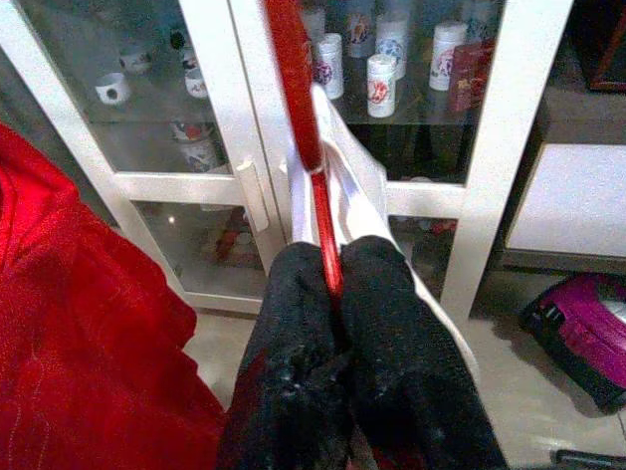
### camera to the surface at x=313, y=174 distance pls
roughly 9.8 cm

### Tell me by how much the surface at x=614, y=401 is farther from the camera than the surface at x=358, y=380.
roughly 74.9 cm

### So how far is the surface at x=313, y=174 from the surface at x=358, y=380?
roughly 5.3 cm

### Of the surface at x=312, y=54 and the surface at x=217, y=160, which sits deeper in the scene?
the surface at x=217, y=160

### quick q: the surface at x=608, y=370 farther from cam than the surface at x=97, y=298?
yes

